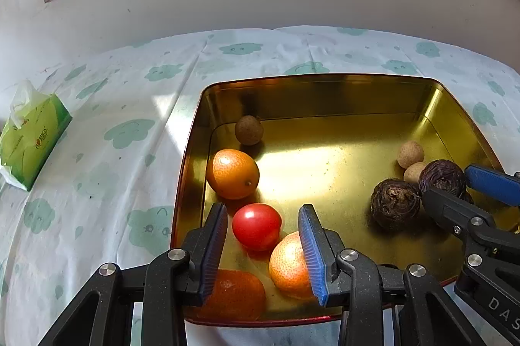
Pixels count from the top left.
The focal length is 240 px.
> Which one's further back, the red tomato or the gold tray? Use a full sentence.
Seen from the camera, of the red tomato and the gold tray the further one is the gold tray.
> How broad is the orange near 233,175? Tell me briefly.
The orange near 233,175 is approximately 3.6 cm in width.
> Between the gold tray near 335,132 and the red tomato near 256,223, how far is it? Use a full sentence.
Measured in 3D, the distance from the red tomato near 256,223 to the gold tray near 335,132 is 12.4 cm.
> From this vantage point, how far off is the orange near 233,175? Use a full sentence.
The range from the camera to the orange near 233,175 is 15.7 cm.
